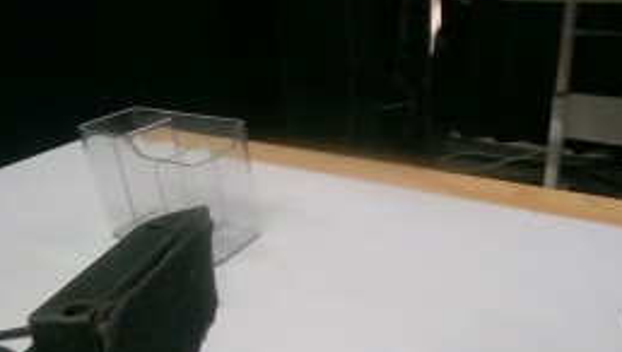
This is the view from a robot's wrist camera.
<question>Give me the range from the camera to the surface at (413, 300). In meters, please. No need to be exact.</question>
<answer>I'd say 0.35 meters.</answer>
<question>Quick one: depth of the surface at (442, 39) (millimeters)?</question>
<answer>1652 millimeters or so.</answer>
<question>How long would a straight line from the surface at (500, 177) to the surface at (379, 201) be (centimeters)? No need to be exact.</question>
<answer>About 158 centimeters, straight-line.</answer>
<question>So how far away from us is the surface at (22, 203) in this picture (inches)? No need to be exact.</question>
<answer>Estimated at 22 inches.</answer>
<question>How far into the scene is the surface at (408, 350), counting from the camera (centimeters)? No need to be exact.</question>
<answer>The depth is 31 centimeters.</answer>
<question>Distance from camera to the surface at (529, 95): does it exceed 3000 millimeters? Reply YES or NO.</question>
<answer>NO</answer>
